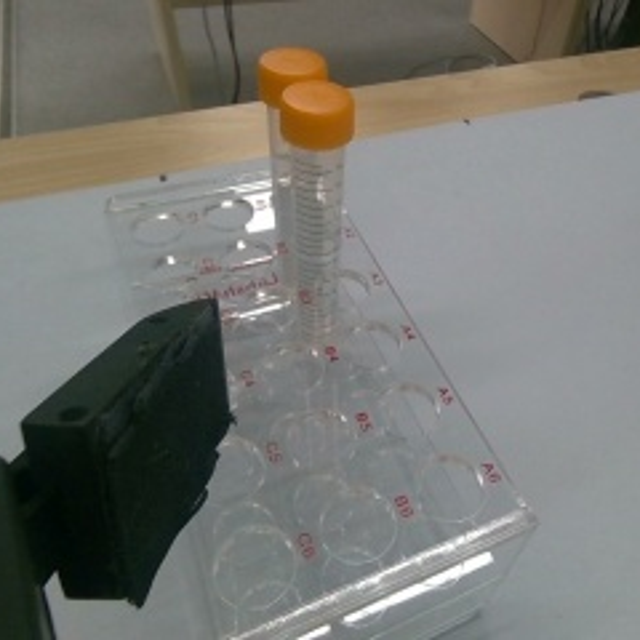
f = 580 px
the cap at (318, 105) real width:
0.020 metres
